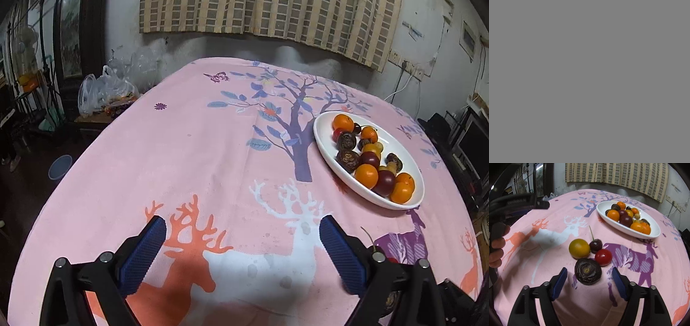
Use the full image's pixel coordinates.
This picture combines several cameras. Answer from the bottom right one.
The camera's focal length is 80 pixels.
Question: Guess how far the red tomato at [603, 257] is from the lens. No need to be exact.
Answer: 13 cm or so.

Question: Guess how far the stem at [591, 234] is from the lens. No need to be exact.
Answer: 19 cm or so.

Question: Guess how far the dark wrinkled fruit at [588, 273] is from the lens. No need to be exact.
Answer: 11 cm or so.

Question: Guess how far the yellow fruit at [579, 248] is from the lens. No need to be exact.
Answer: 13 cm or so.

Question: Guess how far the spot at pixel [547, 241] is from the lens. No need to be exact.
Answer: 18 cm or so.

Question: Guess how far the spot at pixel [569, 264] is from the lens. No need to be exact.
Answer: 14 cm or so.

